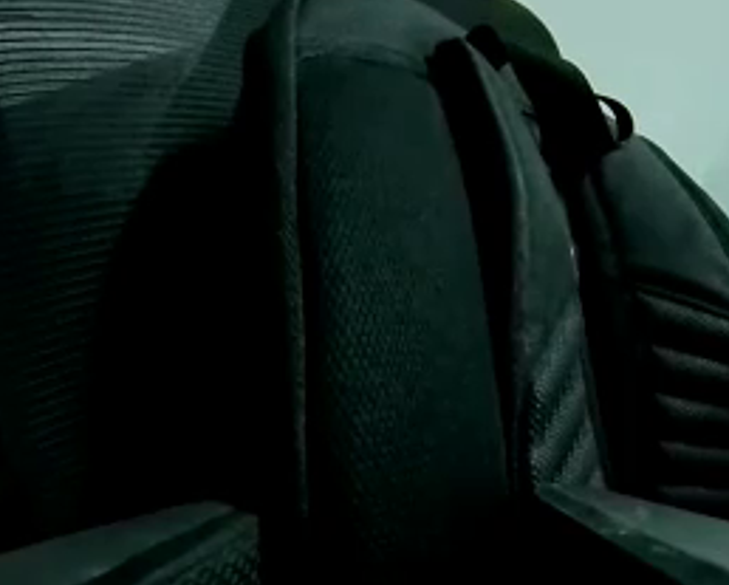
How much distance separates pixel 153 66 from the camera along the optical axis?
17.2 cm

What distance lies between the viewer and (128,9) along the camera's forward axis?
0.16 m

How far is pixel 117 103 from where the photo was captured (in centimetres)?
16.1

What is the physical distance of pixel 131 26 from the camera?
6.51 inches

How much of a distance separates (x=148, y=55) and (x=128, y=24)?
0.73 inches

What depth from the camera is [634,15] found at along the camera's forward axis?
1291 mm

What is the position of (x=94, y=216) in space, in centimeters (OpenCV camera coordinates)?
(-10.5, -2.9, 15.1)

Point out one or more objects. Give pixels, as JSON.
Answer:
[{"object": "backpack", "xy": [408, 360]}]

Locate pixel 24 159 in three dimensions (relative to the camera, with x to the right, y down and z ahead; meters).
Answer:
(-0.131, -0.050, 0.139)

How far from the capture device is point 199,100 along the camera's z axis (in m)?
0.18

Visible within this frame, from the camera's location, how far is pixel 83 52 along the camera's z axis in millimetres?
153

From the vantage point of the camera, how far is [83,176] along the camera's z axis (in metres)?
0.15

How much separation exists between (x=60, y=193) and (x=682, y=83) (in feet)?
7.40
